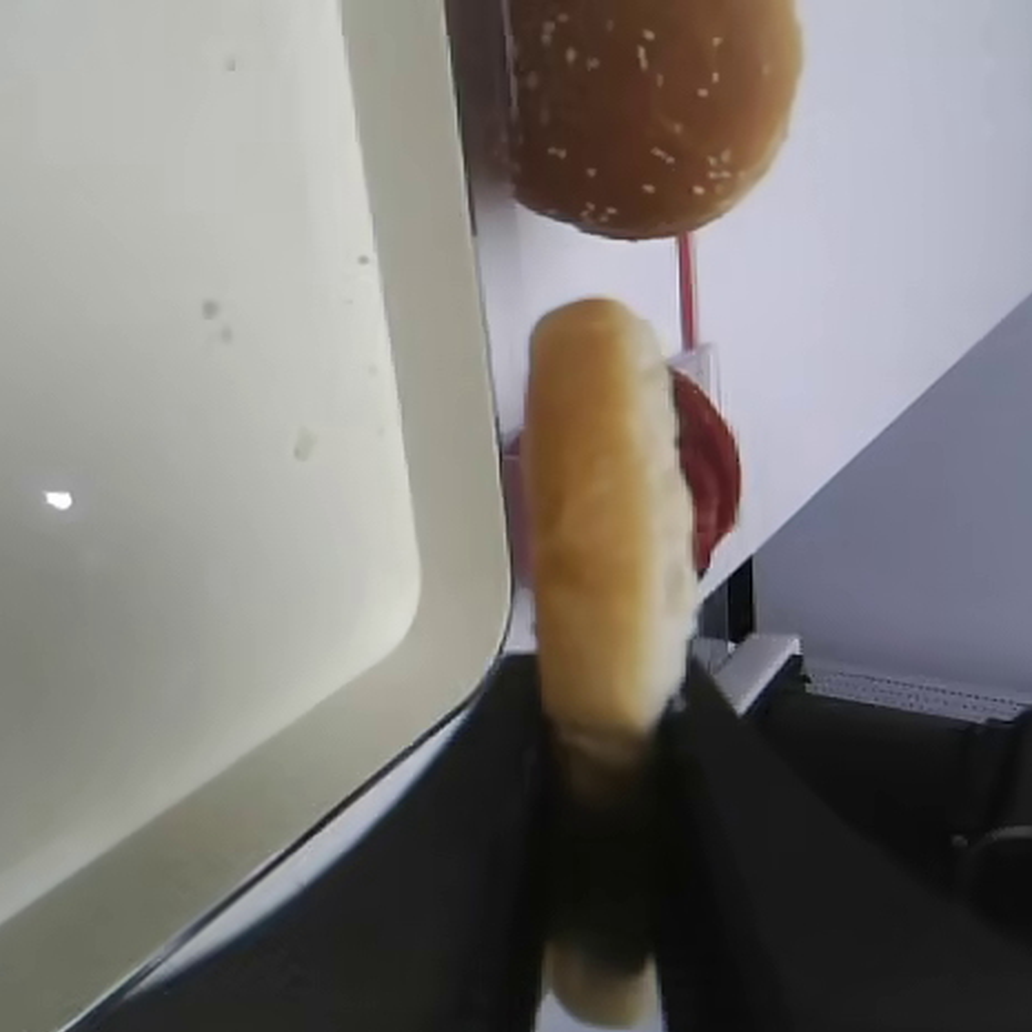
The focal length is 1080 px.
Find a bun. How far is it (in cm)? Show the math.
Position in the image: (651, 105)
Edges: (516, 119), (786, 119)
Size in the image = 786 - 516 = 270 px
Actual size ≈ 6.6 cm
Depth = focal length × actual size / size in the image = 1080 × 6.6 / 270 = 26.4 cm
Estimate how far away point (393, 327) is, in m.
0.278
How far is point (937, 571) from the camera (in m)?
1.810
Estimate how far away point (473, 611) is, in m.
0.296
